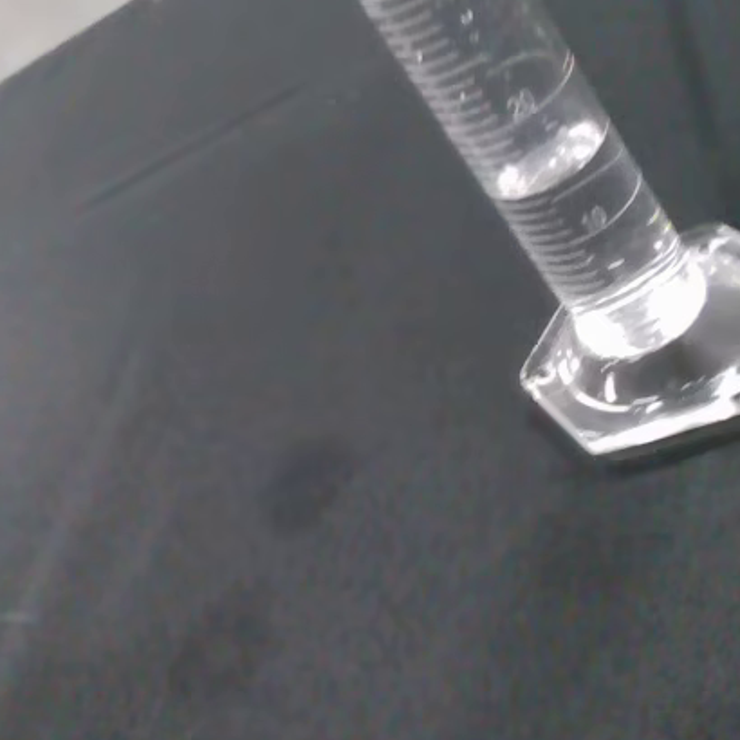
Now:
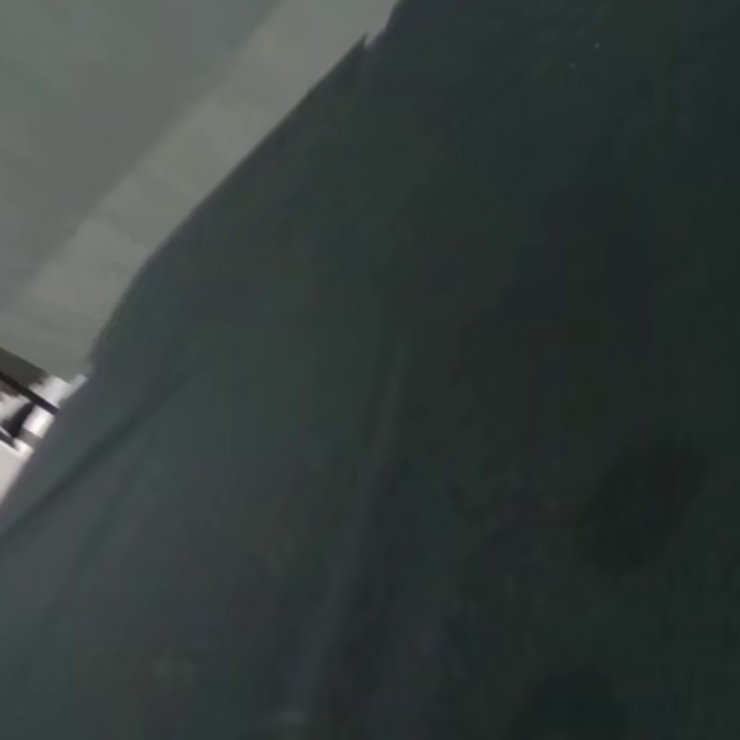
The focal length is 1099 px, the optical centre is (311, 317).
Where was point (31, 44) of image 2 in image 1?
out of view
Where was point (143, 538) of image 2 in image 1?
out of view
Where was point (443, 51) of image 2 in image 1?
[222, 36]
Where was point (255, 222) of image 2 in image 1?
[19, 150]
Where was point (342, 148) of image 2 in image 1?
[115, 101]
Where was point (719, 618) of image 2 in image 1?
[344, 572]
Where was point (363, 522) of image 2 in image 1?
[95, 463]
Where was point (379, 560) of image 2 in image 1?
[106, 497]
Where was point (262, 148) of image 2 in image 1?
[34, 71]
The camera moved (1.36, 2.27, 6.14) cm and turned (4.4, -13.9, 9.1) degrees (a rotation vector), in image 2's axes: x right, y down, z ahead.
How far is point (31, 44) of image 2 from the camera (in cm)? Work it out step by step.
Same point in image 1: out of view, so can't triangulate
Depth ≈ 182.9 cm
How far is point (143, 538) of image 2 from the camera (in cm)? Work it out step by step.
Same point in image 1: out of view, so can't triangulate
Depth ≈ 43.6 cm
